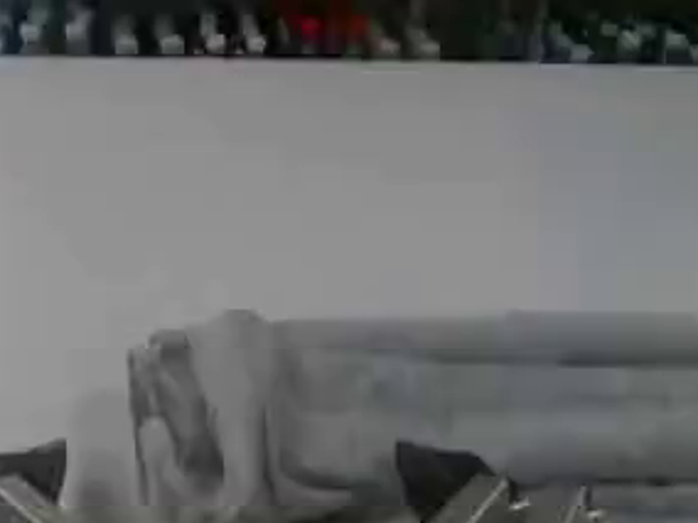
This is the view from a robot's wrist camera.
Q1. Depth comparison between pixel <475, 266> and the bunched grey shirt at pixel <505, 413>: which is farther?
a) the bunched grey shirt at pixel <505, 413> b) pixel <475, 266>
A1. b)

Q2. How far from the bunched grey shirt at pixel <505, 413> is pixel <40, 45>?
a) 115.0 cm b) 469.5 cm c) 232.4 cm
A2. a)

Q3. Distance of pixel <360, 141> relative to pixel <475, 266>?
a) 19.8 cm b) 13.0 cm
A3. b)

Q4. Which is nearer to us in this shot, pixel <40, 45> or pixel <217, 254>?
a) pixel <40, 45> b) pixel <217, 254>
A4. b)

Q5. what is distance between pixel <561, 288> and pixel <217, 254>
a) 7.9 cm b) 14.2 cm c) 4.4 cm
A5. b)

